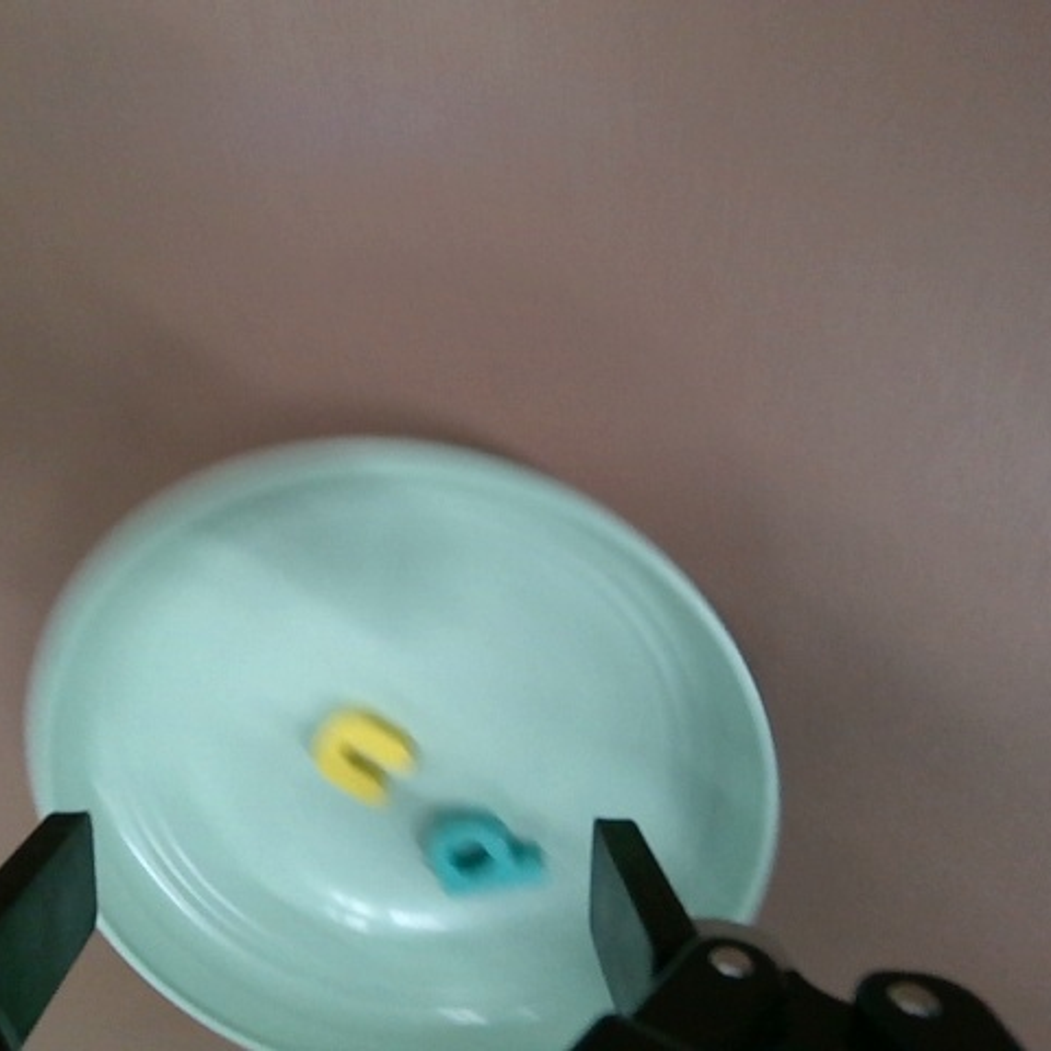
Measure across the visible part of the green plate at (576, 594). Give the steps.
Real span ≈ 19.6 cm
Edges: (27, 745), (771, 745)
Span in the image = 771 - 27 = 744 px
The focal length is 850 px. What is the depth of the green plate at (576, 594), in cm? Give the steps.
Depth = focal length * real span / span in the image = 850 * 19.6 / 744 = 22.4 cm
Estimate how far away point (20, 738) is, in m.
0.266
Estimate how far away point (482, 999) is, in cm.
25.9
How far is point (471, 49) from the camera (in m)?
0.190
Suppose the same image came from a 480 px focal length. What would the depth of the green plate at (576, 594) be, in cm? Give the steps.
Depth = focal length * real span / span in the image = 480 * 19.6 / 744 = 12.6 cm
